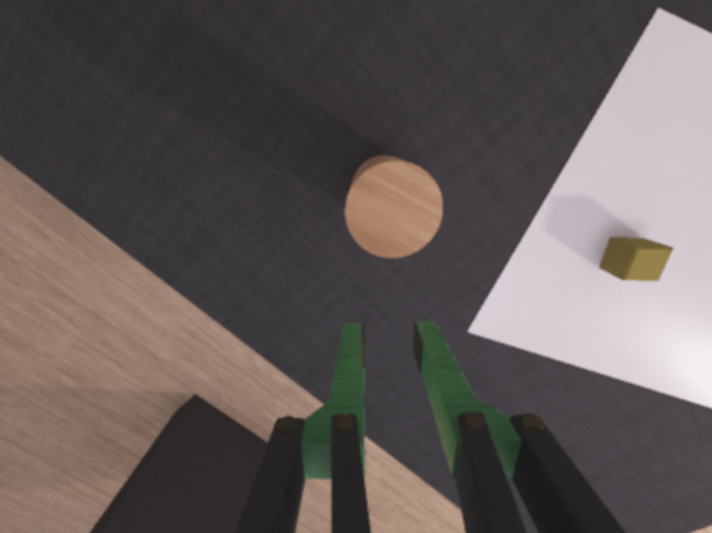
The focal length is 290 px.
Which one is more distant from the lens: the cylinder at (393, 208) or the cube at (634, 259)?
Answer:
The cube.
Depth-wise, pixel (695, 508) or pixel (539, 22): which comes first?
Answer:
Pixel (539, 22).
Please tell me whether pixel (33, 281) or pixel (600, 270) is farther from the camera.
Answer:
Pixel (33, 281).
Tell me whether pixel (642, 413) is closer to the camera than pixel (179, 267). Return a boolean.
Answer:
False
